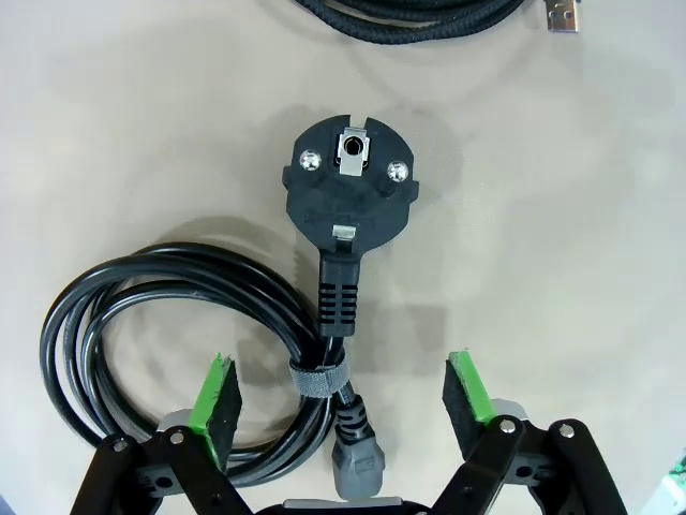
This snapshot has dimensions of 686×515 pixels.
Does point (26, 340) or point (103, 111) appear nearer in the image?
point (103, 111)

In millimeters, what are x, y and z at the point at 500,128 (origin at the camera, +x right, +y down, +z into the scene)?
(57, -49, 127)

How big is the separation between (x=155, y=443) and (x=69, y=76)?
135mm

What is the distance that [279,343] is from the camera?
15.1 centimetres

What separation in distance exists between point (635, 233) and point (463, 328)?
0.312 ft

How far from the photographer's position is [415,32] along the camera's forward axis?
0.092 meters

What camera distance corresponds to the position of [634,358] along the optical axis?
0.167 meters

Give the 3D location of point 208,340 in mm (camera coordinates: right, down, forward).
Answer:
(-54, 31, 150)

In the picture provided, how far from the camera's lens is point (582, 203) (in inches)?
5.41

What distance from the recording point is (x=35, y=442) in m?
0.172

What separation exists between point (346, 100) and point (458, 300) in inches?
3.40

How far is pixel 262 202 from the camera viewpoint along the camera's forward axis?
0.435 feet

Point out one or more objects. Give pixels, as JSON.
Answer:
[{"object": "power cord", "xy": [167, 290]}, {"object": "coiled black power cable", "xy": [65, 322]}]

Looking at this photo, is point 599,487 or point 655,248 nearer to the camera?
point 599,487

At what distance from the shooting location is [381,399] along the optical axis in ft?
0.534

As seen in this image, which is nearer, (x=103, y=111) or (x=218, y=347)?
(x=103, y=111)

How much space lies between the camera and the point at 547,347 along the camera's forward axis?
0.159 m

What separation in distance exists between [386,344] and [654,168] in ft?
0.486
